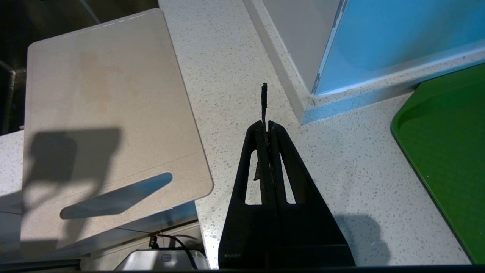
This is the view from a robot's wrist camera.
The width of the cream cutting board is 26.5 cm.
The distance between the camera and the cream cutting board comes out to 39.1 cm.
